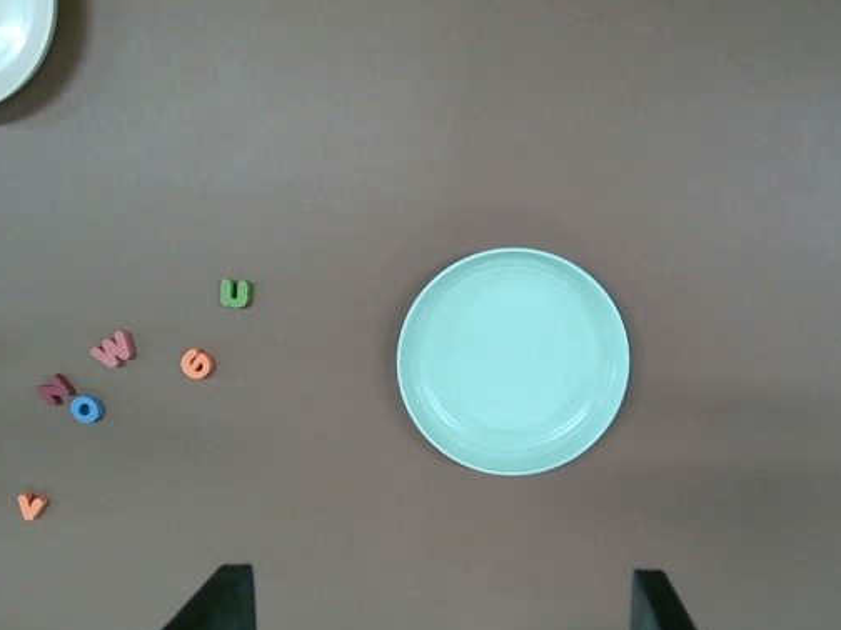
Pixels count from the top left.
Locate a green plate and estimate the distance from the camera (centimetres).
x=516, y=364, 57 cm
